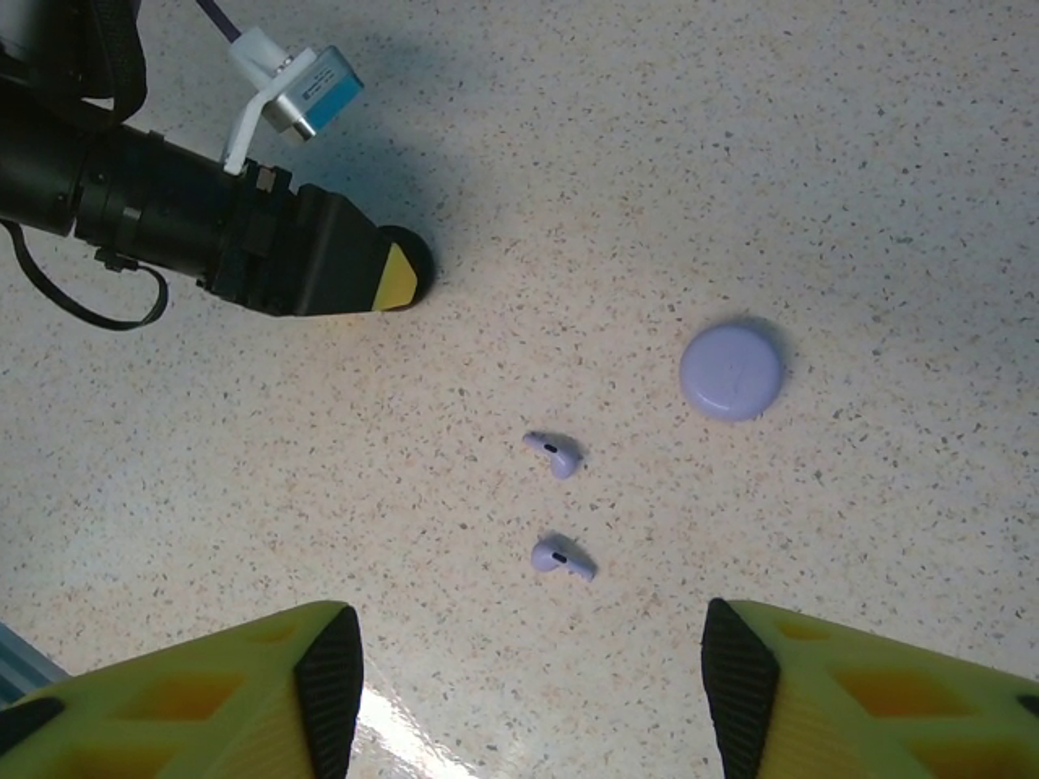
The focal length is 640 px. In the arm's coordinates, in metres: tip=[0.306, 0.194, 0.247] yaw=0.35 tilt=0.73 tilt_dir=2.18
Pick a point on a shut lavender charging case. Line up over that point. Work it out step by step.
Shut lavender charging case: at (731, 367)
Spot straight below the gripper: (633, 575)
Offset right in the image ≈ 0.053 m
Offset up in the image ≈ 0.098 m
Image right, in the arm's axes = (cos(yaw), sin(yaw)) = (cos(0.35), sin(0.35)) = (0.939, 0.343)
Image up, in the arm's axes = (-sin(yaw), cos(yaw)) = (-0.343, 0.939)
Move = offset right * image right + offset up * image up = 0.053 * (0.939, 0.343) + 0.098 * (-0.343, 0.939) = (0.016, 0.110) m
Goal = tip + move = (0.306, 0.194) + (0.016, 0.110) = (0.322, 0.304) m
Length of the move = sqrt(0.016^2 + 0.110^2) = 0.111 m
Lined up already (within 0.02 m)? 0.111 >= 0.02, so no
